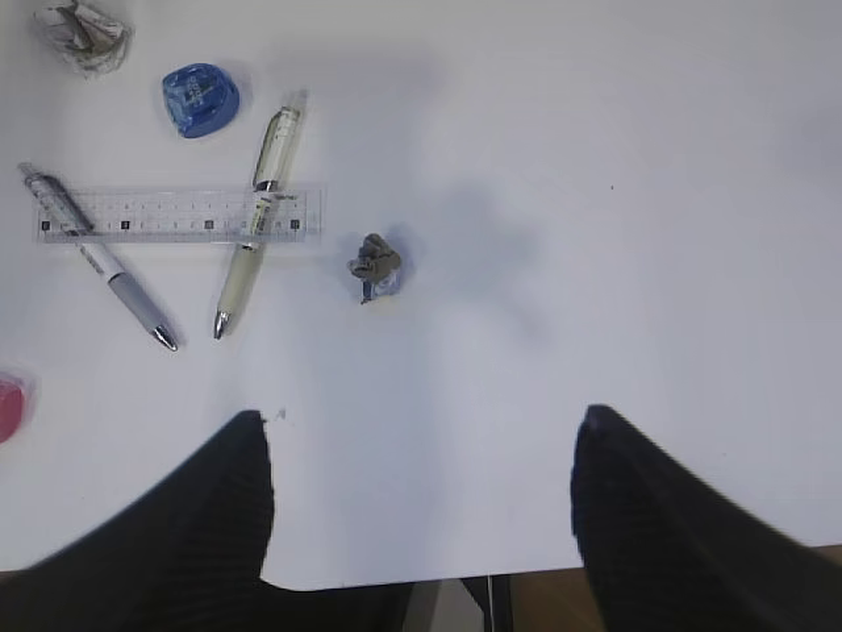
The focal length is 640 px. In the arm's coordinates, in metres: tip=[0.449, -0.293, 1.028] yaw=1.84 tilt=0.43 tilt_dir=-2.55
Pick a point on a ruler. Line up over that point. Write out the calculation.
Ruler: pixel (126, 216)
Where the gripper would land: (470, 327)
Error right in the picture ≈ -0.202 m
Error up in the picture ≈ 0.065 m
Picture right, in the arm's axes = (cos(yaw), sin(yaw)) = (cos(1.84), sin(1.84)) = (-0.266, 0.964)
Picture up, in the arm's axes = (-sin(yaw), cos(yaw)) = (-0.964, -0.266)
Move = error right × picture right + error up × picture up = -0.202 × (-0.266, 0.964) + 0.065 × (-0.964, -0.266) = (-0.009, -0.212) m
Target = tip + move = (0.449, -0.293) + (-0.009, -0.212) = (0.440, -0.505) m
Distance to move = √((-0.009)² + (-0.212)²) = 0.212 m
Lined up to begin with (within 0.02 m)? 0.212 ≥ 0.02, so no
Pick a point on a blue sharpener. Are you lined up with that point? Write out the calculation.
Blue sharpener: pixel (200, 92)
Where the gripper would land: (470, 327)
Error right in the picture ≈ -0.153 m
Error up in the picture ≈ 0.134 m
Picture right, in the arm's axes = (cos(yaw), sin(yaw)) = (cos(1.84), sin(1.84)) = (-0.266, 0.964)
Picture up, in the arm's axes = (-sin(yaw), cos(yaw)) = (-0.964, -0.266)
Move = error right × picture right + error up × picture up = -0.153 × (-0.266, 0.964) + 0.134 × (-0.964, -0.266) = (-0.088, -0.183) m
Target = tip + move = (0.449, -0.293) + (-0.088, -0.183) = (0.361, -0.476) m
Distance to move = √((-0.088)² + (-0.183)²) = 0.203 m
Lined up (within 0.02 m)? 0.203 ≥ 0.02, so no
